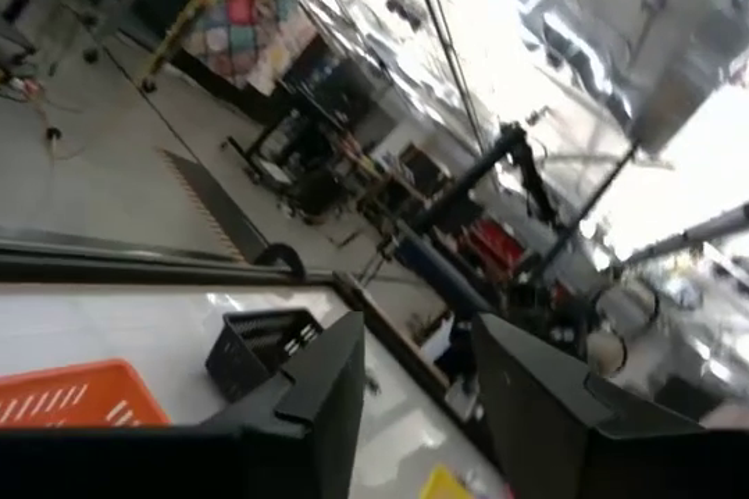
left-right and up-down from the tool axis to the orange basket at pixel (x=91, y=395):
0.164 m to the left; 0.096 m down.
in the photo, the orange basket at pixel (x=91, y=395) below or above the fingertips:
Below.
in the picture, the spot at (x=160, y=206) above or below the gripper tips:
Above.
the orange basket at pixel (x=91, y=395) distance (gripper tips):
0.215 m.
